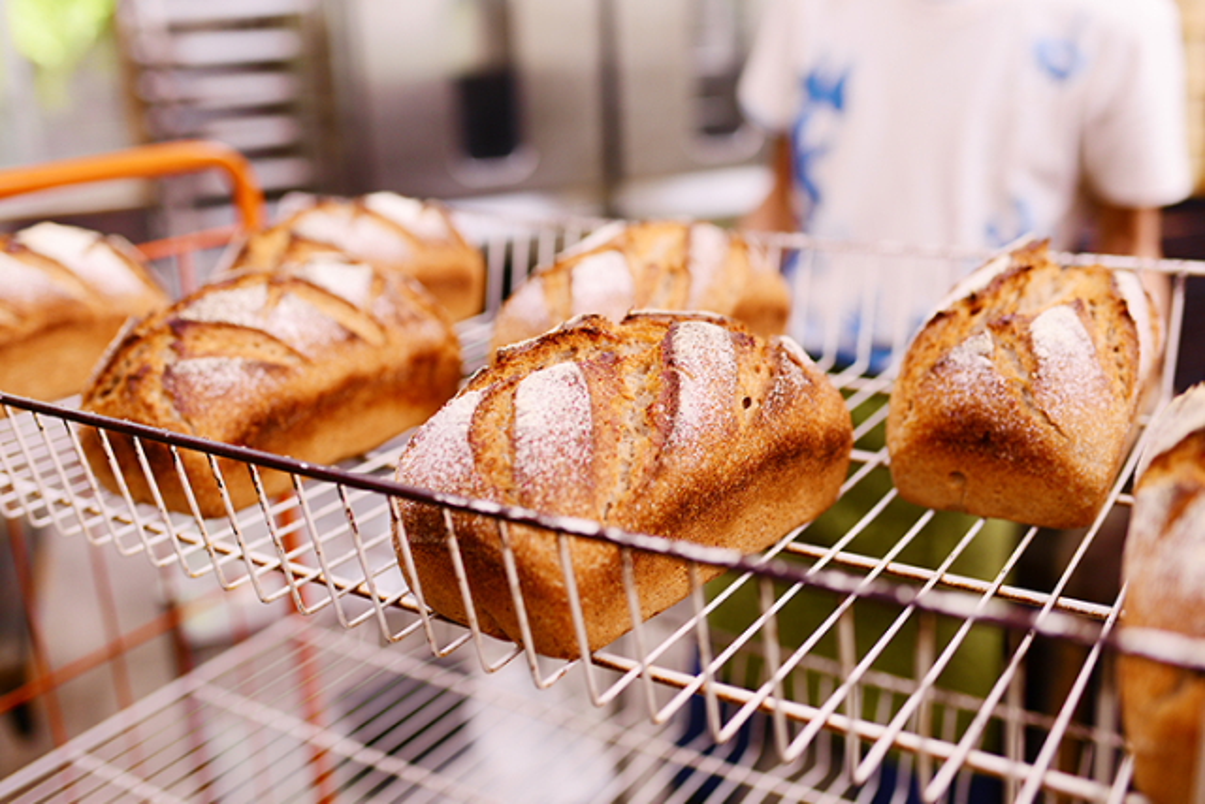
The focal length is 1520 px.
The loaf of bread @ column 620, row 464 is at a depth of 678 mm.
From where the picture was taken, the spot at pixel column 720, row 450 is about 695 mm away.
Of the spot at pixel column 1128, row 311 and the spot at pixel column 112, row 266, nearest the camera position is the spot at pixel column 1128, row 311.
